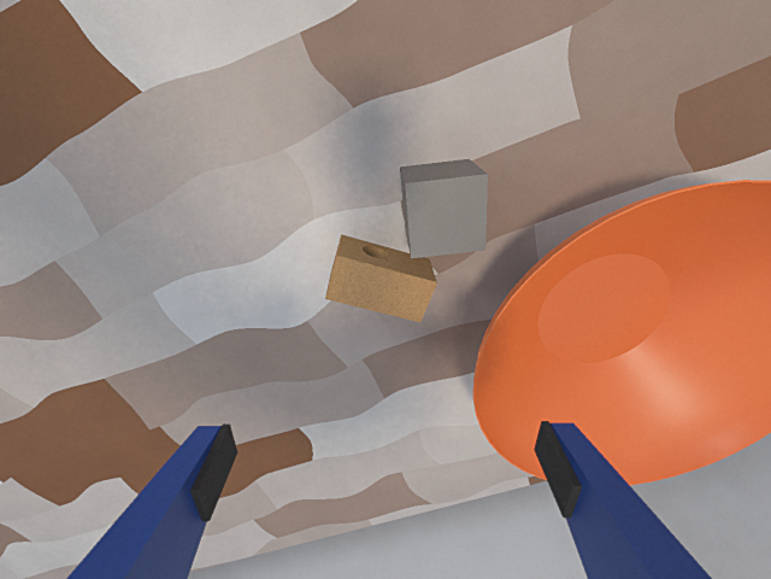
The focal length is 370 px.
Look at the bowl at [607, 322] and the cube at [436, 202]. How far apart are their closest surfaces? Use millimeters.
25 mm.

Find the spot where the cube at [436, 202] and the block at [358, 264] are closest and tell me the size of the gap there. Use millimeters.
14 mm.

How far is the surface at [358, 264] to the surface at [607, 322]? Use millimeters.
204 mm.

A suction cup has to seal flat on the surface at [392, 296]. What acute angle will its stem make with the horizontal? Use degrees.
90°.

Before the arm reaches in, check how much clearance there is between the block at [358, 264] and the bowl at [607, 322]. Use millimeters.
39 mm.

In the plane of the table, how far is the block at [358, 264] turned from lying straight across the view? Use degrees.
17°.

